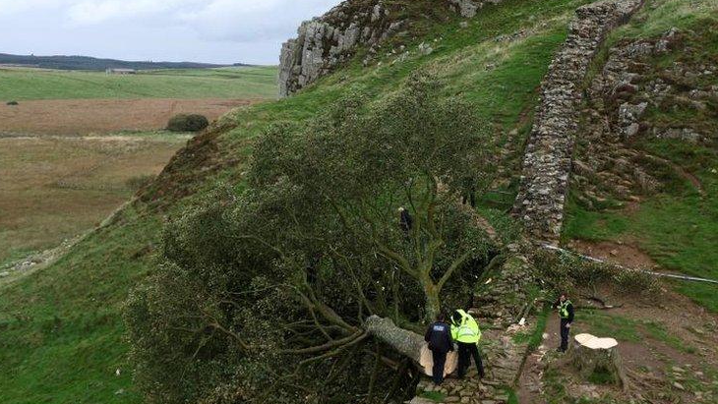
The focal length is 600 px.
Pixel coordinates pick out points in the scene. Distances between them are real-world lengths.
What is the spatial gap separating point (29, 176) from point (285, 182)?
6968 cm

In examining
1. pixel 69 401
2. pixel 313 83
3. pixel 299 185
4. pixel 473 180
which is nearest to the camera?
pixel 299 185

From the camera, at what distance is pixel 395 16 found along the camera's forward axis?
63925mm

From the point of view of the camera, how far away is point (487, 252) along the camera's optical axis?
23.2 m

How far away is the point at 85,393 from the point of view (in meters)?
28.8

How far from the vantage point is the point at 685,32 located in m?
37.9

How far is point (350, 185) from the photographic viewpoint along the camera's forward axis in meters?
18.9

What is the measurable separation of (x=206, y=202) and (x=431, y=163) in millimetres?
7466

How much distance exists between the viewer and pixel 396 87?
4897 centimetres

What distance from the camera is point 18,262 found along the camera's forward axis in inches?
1925

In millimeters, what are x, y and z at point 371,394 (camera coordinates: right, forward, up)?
(380, 17881, -5618)

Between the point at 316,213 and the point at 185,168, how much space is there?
31416mm

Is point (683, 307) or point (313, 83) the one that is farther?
point (313, 83)

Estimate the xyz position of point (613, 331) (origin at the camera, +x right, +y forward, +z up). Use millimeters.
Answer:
(8211, 19196, -4191)

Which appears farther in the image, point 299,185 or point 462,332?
point 299,185

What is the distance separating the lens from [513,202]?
1184 inches

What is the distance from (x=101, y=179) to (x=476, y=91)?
50.9 m

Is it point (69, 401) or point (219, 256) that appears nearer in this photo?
point (219, 256)

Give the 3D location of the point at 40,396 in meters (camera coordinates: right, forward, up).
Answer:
(-14.72, 29.42, -9.01)

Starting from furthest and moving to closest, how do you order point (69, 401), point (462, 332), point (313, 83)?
point (313, 83) > point (69, 401) > point (462, 332)

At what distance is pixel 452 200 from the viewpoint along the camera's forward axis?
22.3m

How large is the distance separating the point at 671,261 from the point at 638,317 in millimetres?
4920

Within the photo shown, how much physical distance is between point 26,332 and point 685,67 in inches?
1634
